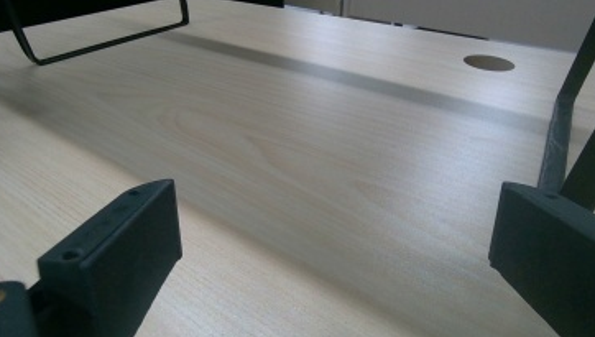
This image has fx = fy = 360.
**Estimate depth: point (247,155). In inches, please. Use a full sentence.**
Point (247,155) is at a depth of 7.2 inches.

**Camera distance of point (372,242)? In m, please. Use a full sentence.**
From the lens, point (372,242) is about 0.136 metres away.

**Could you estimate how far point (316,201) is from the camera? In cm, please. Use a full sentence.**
Seen from the camera, point (316,201) lies at a depth of 15.5 centimetres.

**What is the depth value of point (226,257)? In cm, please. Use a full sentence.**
Point (226,257) has a depth from the camera of 13.0 centimetres.

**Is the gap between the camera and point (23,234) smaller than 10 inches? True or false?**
True

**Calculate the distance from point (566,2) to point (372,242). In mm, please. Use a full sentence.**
The distance from point (566,2) to point (372,242) is 1421 millimetres.

